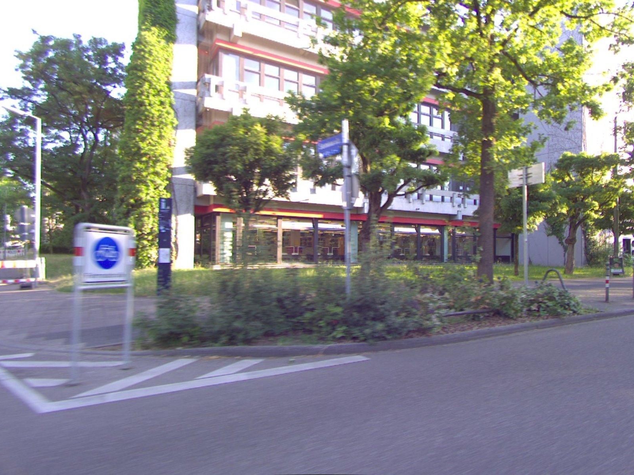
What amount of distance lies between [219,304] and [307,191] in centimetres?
1649

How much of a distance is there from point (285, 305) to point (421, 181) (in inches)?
371

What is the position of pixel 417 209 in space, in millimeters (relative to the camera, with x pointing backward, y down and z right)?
(-27530, -1902, 7154)

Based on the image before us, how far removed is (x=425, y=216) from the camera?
27.9 meters

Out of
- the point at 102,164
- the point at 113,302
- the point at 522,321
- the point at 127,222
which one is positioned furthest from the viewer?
the point at 102,164

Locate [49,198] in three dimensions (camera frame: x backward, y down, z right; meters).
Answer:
(-26.97, -2.56, -18.27)

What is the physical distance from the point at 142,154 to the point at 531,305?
17.0 meters

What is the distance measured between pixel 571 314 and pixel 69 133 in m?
40.0

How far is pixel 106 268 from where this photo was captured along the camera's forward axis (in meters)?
4.75

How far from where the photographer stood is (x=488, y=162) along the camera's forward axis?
848 centimetres

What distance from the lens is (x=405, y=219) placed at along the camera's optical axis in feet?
89.2

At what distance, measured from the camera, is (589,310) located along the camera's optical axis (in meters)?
8.49

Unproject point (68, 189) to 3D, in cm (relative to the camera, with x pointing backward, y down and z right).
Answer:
(-3020, -351, -1904)

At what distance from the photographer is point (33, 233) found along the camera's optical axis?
1565cm

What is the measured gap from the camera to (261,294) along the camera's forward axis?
6221 millimetres

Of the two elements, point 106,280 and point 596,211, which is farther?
point 596,211

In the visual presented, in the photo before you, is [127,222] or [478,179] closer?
[478,179]

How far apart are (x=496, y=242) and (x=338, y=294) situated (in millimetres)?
31636

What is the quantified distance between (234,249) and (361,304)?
229 centimetres

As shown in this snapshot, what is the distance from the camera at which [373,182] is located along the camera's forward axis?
1341cm

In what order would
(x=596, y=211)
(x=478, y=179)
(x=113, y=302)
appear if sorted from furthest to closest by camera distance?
(x=596, y=211) > (x=113, y=302) > (x=478, y=179)

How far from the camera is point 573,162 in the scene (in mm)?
20917

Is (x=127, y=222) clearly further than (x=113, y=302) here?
Yes
